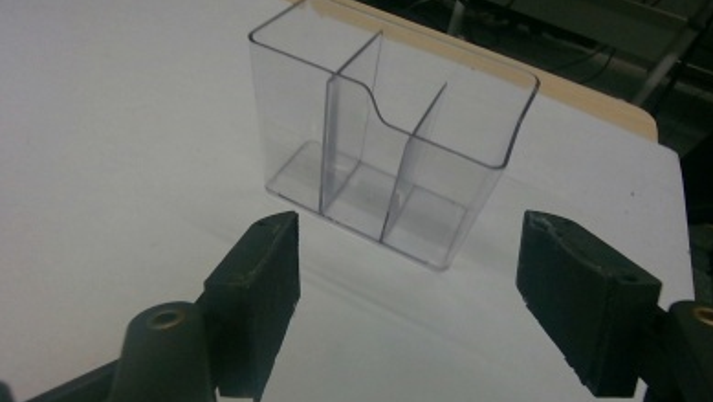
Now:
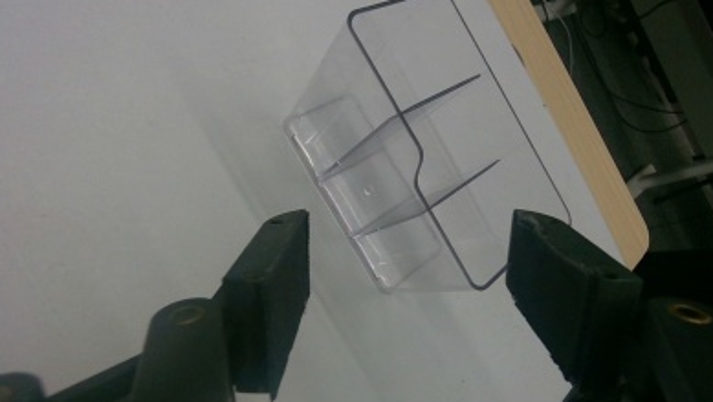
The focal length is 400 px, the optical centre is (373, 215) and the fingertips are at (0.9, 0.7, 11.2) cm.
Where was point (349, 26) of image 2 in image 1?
[253, 42]
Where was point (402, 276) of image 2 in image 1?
[446, 248]
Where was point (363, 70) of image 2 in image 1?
[300, 80]
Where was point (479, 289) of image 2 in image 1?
[496, 168]
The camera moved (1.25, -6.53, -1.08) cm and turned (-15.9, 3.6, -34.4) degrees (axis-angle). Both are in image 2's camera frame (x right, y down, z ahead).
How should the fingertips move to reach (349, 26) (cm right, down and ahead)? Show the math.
Match in image 1: (253, 42)
Lens distortion: small
With the camera's turn undone = (253, 42) rotated by (15.9, -3.6, 34.4) degrees = (382, -168)
Shift in y = -168 - 26 = -194 px
Pixels from centre = -168 - 215 = -383 px
Depth = (focal length * move down - pixels from centre * move ahead) / shift = (400 * (-6.53) - (-383) * (-1.08)) / (-194) = (-2612 - 413.64) / (-194) = -3025.64 / (-194) = 15.6 cm
Right of the camera = (x - centre x) * depth / focal length = (349 - 373) * 15.6 / 400 = -0.9 cm
Down from the camera = (y - centre y) * depth / focal length = (26 - 215) * 15.6 / 400 = -7.4 cm
From the fingertips = (right, down, depth) - fingertips = (-0.9, -7.4, 15.6) - (0.9, 0.7, 11.2) = (-1.8, -8.1, 4.4) cm
Would closing now pinch that exact spot? no
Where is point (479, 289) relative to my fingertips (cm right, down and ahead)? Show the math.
Match in image 1: (496, 168)
Lens distortion: small
With the camera's turn undone = (496, 168) rotated by (15.9, -3.6, 34.4) degrees = (513, 133)
Shift in y = 133 - 289 = -156 px
Pixels from centre = 133 - 215 = -82 px
Depth = (focal length * move down - pixels from centre * move ahead) / shift = (400 * (-6.53) - (-82) * (-1.08)) / (-156) = (-2612 - 88.56) / (-156) = -2700.56 / (-156) = 17.3 cm
Right of the camera = (x - centre x) * depth / focal length = (479 - 373) * 17.3 / 400 = 4.6 cm
Down from the camera = (y - centre y) * depth / focal length = (289 - 215) * 17.3 / 400 = 3.2 cm
From the fingertips = (right, down, depth) - fingertips = (4.6, 3.2, 17.3) - (0.9, 0.7, 11.2) = (3.7, 2.5, 6.1) cm
Would closing now pinch that exact spot? no
